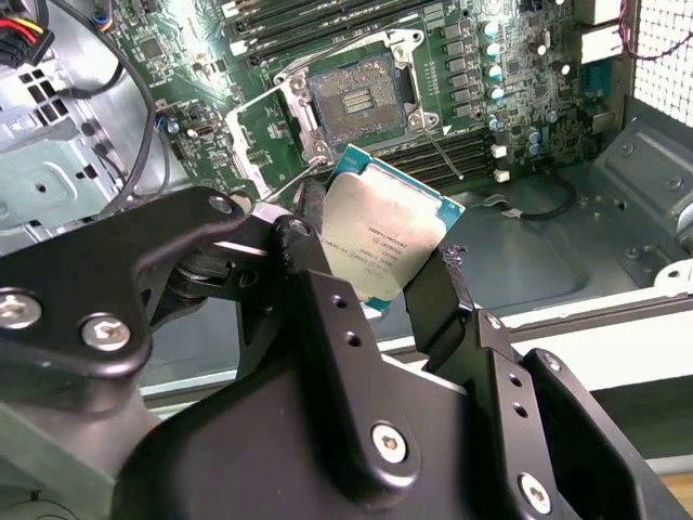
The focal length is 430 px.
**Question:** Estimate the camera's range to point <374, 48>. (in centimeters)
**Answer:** around 27.7cm

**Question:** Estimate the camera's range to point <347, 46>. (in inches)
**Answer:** around 10.5in

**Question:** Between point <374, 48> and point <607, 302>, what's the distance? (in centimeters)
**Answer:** around 20.5cm

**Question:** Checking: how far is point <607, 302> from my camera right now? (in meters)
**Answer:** around 0.207m

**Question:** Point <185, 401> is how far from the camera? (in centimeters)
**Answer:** around 25.7cm

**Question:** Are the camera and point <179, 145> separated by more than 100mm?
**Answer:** yes

